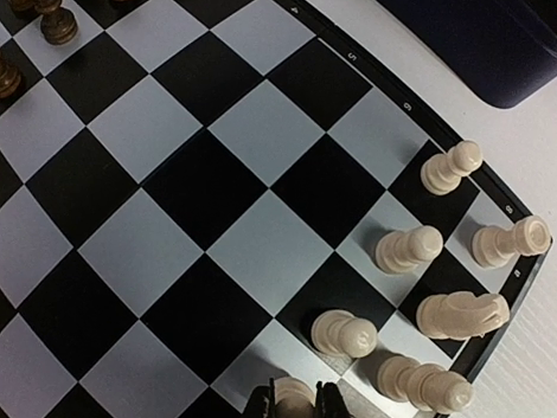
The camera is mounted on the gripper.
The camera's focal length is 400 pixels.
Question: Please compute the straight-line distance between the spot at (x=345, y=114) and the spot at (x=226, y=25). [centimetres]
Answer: roughly 6.2 cm

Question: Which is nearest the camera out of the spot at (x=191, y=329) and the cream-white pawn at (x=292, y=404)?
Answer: Should be the cream-white pawn at (x=292, y=404).

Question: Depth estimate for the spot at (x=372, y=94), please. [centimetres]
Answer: Depth: 15.8 cm.

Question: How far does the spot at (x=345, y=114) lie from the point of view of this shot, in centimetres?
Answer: I'd say 15.4 cm.

